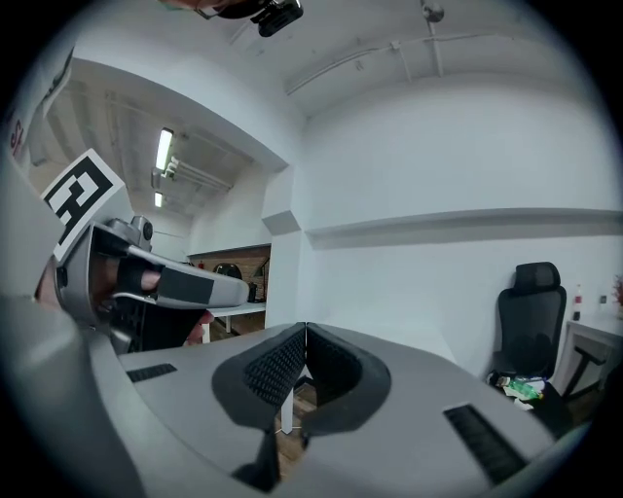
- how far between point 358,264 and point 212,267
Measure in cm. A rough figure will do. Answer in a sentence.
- The distance from point 358,264 to point 212,267 is 307 cm.
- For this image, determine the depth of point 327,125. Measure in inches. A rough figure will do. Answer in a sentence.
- The distance between the lens and point 327,125 is 53 in.
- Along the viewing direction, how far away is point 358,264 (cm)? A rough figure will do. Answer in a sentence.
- The camera is separated from point 358,264 by 109 cm.
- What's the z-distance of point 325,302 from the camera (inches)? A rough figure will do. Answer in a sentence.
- Seen from the camera, point 325,302 lies at a depth of 47 in.
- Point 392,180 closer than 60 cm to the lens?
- no
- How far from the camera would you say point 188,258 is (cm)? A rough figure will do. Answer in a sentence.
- Point 188,258 appears at a camera distance of 436 cm.
